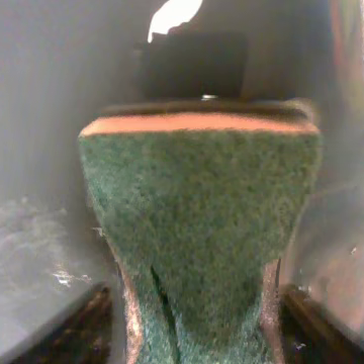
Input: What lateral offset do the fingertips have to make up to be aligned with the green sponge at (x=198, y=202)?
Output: right 0.1 cm
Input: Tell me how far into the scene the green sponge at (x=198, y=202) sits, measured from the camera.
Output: 7.3 cm
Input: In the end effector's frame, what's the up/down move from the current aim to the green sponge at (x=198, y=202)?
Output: up 3.6 cm
